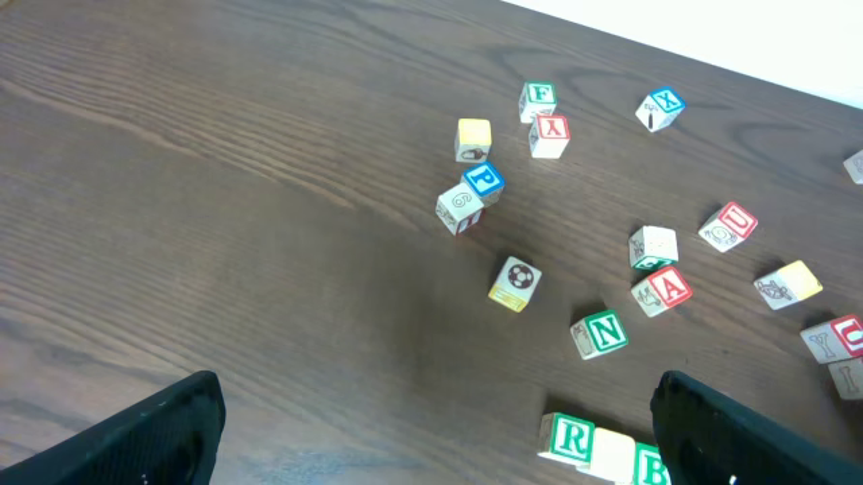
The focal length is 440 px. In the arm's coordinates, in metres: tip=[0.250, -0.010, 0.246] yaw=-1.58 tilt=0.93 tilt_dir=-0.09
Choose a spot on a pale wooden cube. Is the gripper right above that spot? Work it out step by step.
Pale wooden cube: pixel (517, 282)
Going straight down, the gripper lands at: (392, 443)
Error right in the image ~ 0.092 m
Error up in the image ~ 0.119 m
Image right, in the arm's axes = (cos(yaw), sin(yaw)) = (cos(-1.58), sin(-1.58)) = (-0.009, -1.000)
Image up, in the arm's axes = (-sin(yaw), cos(yaw)) = (1.000, -0.009)
Move = error right * image right + error up * image up = 0.092 * (-0.009, -1.000) + 0.119 * (1.000, -0.009) = (0.118, -0.093) m
Target = tip + move = (0.250, -0.010) + (0.118, -0.093) = (0.368, -0.103) m
Distance to move = sqrt(0.118**2 + (-0.093)**2) = 0.150 m
Lined up (within 0.02 m)? 0.150 >= 0.02, so no
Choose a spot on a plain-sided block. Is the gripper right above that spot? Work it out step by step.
Plain-sided block: pixel (651, 241)
Going straight down, the gripper lands at: (392, 443)
Error right in the image ~ 0.217 m
Error up in the image ~ 0.163 m
Image right, in the arm's axes = (cos(yaw), sin(yaw)) = (cos(-1.58), sin(-1.58)) = (-0.009, -1.000)
Image up, in the arm's axes = (-sin(yaw), cos(yaw)) = (1.000, -0.009)
Move = error right * image right + error up * image up = 0.217 * (-0.009, -1.000) + 0.163 * (1.000, -0.009) = (0.161, -0.218) m
Target = tip + move = (0.250, -0.010) + (0.161, -0.218) = (0.411, -0.228) m
Distance to move = sqrt(0.161**2 + (-0.218)**2) = 0.271 m
Lined up (within 0.02 m)? 0.271 >= 0.02, so no
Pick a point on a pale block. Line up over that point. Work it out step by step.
Pale block: pixel (475, 128)
Going straight down, the gripper lands at: (392, 443)
Error right in the image ~ 0.062 m
Error up in the image ~ 0.275 m
Image right, in the arm's axes = (cos(yaw), sin(yaw)) = (cos(-1.58), sin(-1.58)) = (-0.009, -1.000)
Image up, in the arm's axes = (-sin(yaw), cos(yaw)) = (1.000, -0.009)
Move = error right * image right + error up * image up = 0.062 * (-0.009, -1.000) + 0.275 * (1.000, -0.009) = (0.274, -0.064) m
Target = tip + move = (0.250, -0.010) + (0.274, -0.064) = (0.524, -0.074) m
Distance to move = sqrt(0.274**2 + (-0.064)**2) = 0.281 m
Lined up already (within 0.02 m)? 0.281 >= 0.02, so no
